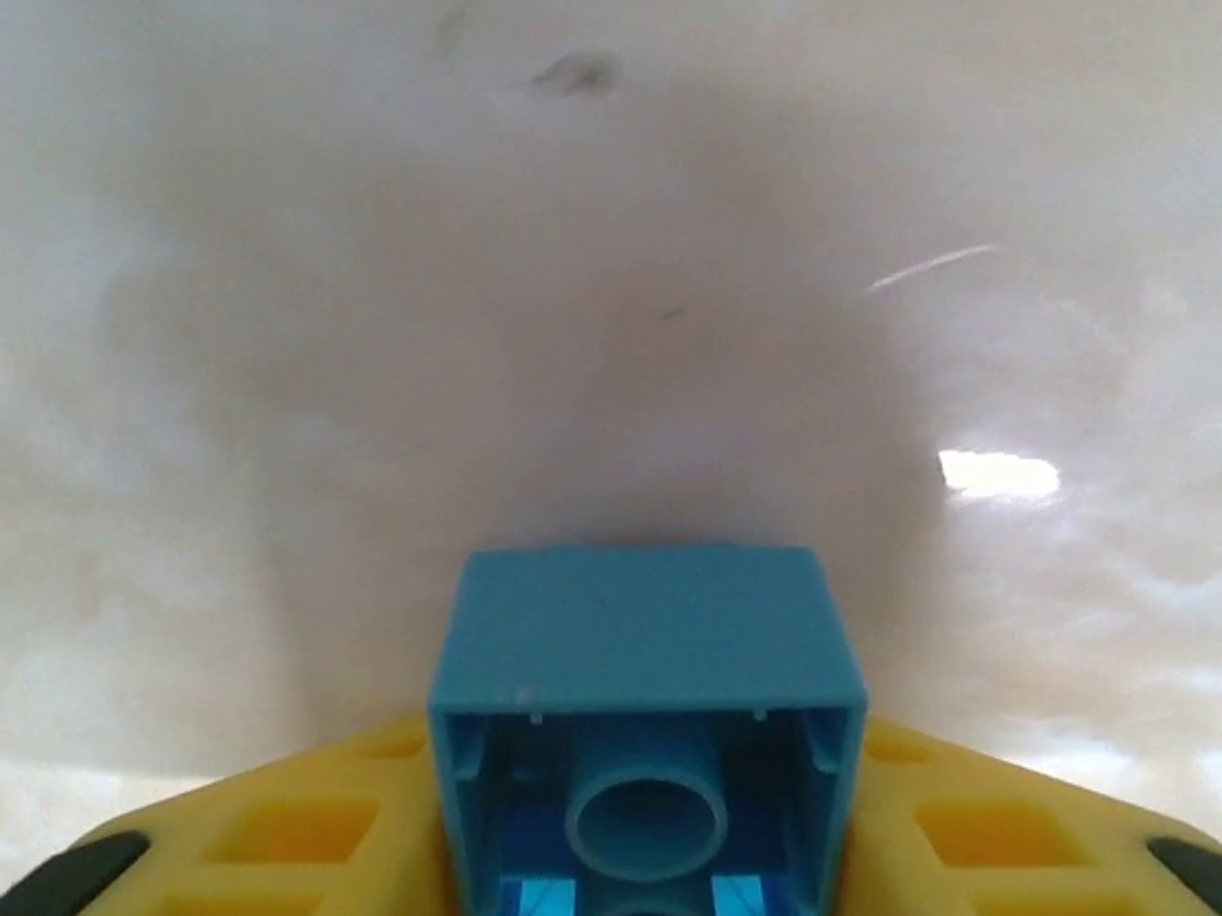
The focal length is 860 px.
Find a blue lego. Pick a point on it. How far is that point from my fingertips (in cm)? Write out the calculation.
Where the fingertips would meet: at (646, 747), depth ≈ 9.4 cm
Blue lego: at (650, 709), depth ≈ 6.3 cm
Forward = object depth - fingertip depth = 6.3 - 9.4 = -3.1 cm
Right of the fingertips ≈ 0.0 cm
Down from the fingertips ≈ -1.4 cm
Straight-line distance = √(forward² + right² + down²) = √((-3.1)² + 0.0² + (-1.4)²) = 3.4 cm
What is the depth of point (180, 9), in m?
0.062
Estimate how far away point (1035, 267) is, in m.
0.073
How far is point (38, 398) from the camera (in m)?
0.075
